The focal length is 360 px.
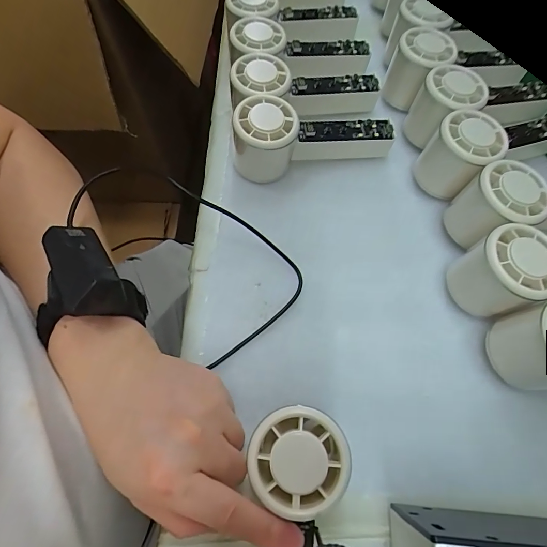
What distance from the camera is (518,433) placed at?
9.79 inches

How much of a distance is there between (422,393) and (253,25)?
1.205 ft

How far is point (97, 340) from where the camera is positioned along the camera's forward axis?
0.231m

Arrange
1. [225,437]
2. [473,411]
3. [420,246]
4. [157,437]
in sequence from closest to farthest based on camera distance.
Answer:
[157,437]
[225,437]
[473,411]
[420,246]

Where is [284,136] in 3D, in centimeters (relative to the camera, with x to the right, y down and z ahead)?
(0.9, -11.5, 30.1)

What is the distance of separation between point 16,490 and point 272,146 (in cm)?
27.9

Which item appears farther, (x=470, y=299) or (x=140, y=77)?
(x=140, y=77)

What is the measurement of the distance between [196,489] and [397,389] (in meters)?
0.163

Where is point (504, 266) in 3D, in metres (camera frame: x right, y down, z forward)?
(0.158, -0.005, 0.247)

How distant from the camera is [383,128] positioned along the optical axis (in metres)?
0.338

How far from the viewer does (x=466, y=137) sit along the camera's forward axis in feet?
0.961

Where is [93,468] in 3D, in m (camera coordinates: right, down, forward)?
(-0.115, 0.125, 0.230)

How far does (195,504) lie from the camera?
183 millimetres

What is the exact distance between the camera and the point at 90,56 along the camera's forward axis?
41.9 cm

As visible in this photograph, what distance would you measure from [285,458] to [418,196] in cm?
26.5

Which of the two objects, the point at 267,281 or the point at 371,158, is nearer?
the point at 267,281

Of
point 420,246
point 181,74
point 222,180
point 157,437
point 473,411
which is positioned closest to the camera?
point 157,437

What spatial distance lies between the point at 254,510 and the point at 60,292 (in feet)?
0.543

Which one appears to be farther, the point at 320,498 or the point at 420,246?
the point at 420,246

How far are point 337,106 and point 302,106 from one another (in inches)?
1.50

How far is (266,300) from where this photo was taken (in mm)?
299

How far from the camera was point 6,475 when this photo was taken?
0.182 m

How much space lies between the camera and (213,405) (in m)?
0.210
